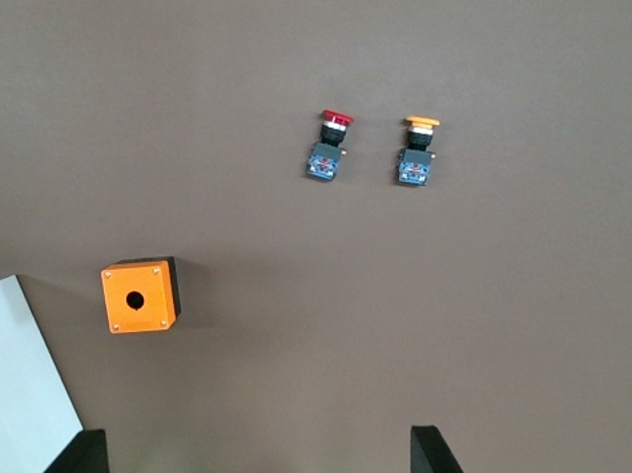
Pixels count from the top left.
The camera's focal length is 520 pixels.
How far is the surface at [465, 201] from where the picture was taken? In mm, please. No need to be exact. 640
Quick one: depth of the red-capped button located at [327, 146]? In mm, please. No need to be exact. 602
distance camera the orange box located at [137, 298]
In mm, please. No need to be exact. 599
I'd like to know the distance between the red-capped button located at [327, 146] and the surface at [116, 257]. In mm, please. No need to be exact. 302
Depth to the surface at [556, 152], please. In mm, please. No need to be exact. 632
is the surface at [365, 166] further away than 1000 mm from cam
Reply YES or NO. NO
What's the z-distance of the yellow-capped button located at [415, 149] from the camera? In mm, please. No need to be exact. 613
